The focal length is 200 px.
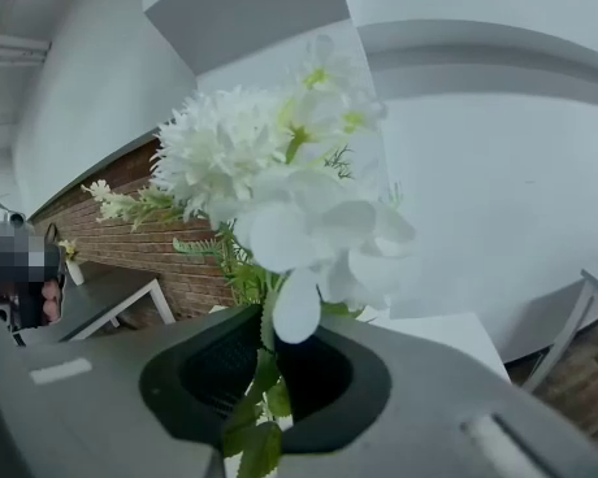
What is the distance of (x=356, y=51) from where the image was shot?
30.4 centimetres

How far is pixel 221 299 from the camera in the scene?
93.9 cm

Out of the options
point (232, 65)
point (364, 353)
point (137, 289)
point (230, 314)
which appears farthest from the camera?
point (137, 289)

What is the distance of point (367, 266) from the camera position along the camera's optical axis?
0.270 ft

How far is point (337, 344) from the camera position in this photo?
70 millimetres

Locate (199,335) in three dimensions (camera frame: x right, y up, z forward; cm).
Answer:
(-3.9, -4.0, 7.0)

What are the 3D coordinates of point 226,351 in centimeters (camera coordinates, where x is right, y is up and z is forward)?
(-2.9, -4.9, 7.5)

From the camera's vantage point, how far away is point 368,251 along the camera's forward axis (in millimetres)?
83

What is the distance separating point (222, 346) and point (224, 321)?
13 millimetres

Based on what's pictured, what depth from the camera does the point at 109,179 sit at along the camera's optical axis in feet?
2.664

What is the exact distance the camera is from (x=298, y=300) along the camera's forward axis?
0.082 m

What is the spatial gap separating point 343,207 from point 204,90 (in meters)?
0.568

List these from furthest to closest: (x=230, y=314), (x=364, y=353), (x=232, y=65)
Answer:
(x=232, y=65), (x=230, y=314), (x=364, y=353)

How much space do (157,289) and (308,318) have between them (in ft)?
4.163

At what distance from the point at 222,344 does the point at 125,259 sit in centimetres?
149.6

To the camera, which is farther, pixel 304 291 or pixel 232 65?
pixel 232 65

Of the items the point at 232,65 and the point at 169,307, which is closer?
the point at 232,65

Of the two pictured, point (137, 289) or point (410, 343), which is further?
point (137, 289)

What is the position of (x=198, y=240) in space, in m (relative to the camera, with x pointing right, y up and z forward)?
(-0.455, -0.017, 0.822)

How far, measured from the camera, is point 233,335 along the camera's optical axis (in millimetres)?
78

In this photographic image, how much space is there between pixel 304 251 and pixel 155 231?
1.089 m

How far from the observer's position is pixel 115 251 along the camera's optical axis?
104.8 centimetres

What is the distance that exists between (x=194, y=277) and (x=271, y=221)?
39.99 inches
